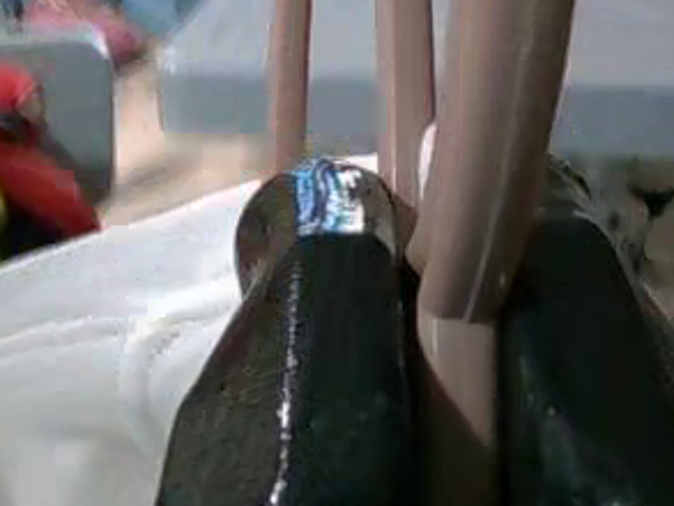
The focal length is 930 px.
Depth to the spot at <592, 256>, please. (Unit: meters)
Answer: 0.072 meters
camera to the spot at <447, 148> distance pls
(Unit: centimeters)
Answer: 6.6 centimeters
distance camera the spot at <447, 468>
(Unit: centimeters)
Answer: 6.7 centimeters
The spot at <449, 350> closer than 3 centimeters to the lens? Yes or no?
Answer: no
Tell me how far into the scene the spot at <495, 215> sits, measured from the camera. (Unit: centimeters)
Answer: 6.6 centimeters
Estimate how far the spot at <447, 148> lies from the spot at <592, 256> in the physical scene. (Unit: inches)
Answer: 0.6 inches
